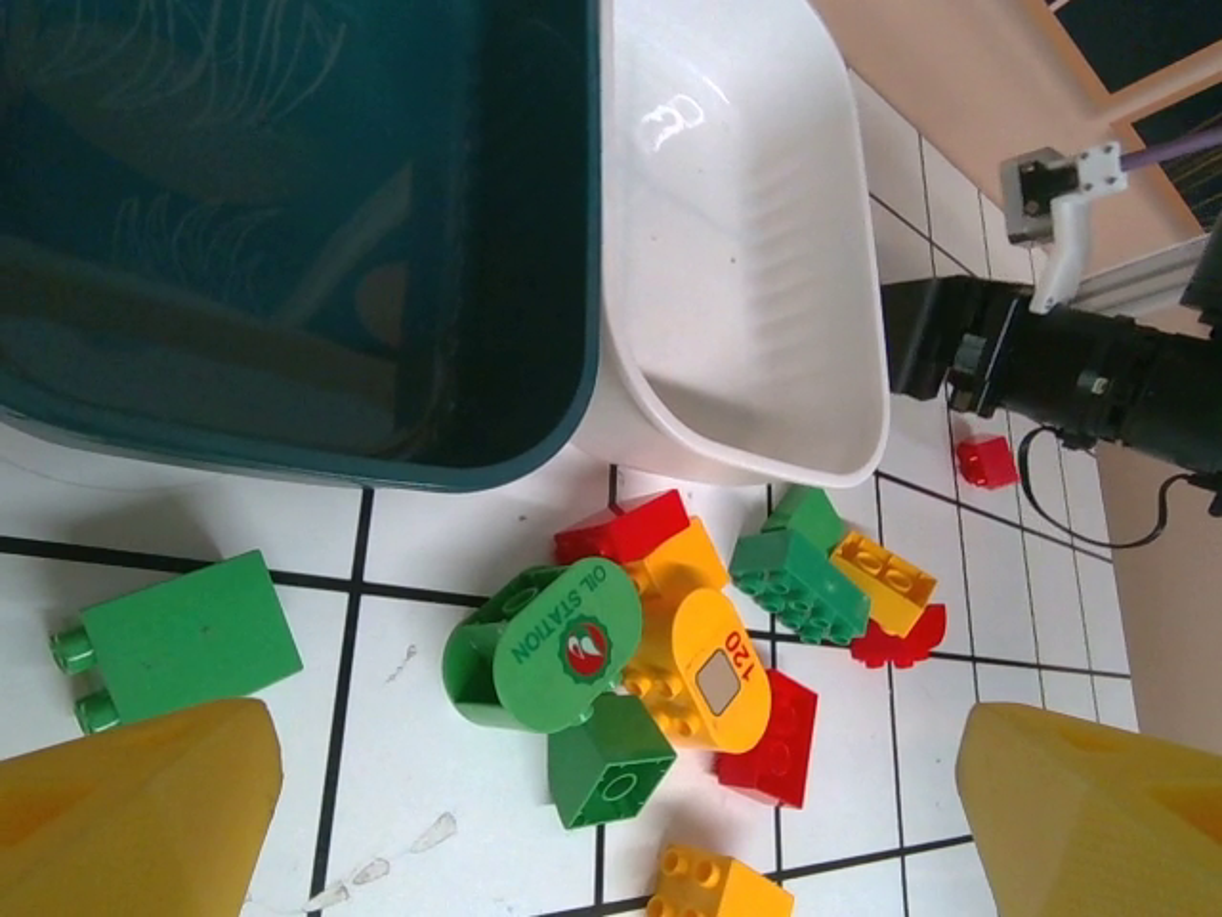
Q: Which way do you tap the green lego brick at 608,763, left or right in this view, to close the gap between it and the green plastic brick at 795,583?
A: right
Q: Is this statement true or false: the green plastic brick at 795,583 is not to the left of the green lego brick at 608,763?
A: true
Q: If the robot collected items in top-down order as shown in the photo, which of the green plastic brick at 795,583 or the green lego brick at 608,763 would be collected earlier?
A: the green plastic brick
